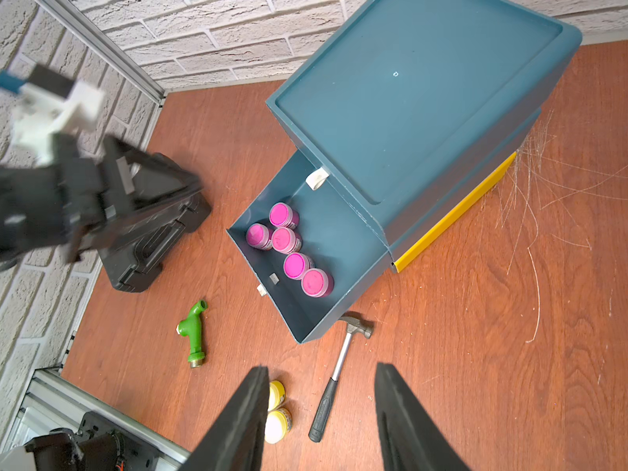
Query: What's the as-the-crow-flies distance from pixel [303, 263] to pixel [247, 243]? Use cm. Format: JSON
Result: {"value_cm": 9.7}
Query: Range to pixel [344, 147]? Use cm. Format: JSON
Result: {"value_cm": 22.9}
Query: How far back from the lens is pixel [26, 378]? Use cm. Format: JSON
Result: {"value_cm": 62.0}
Query: How far away does pixel [303, 263] sit from the point where this was shot? Use cm. Format: JSON
Result: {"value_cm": 36.0}
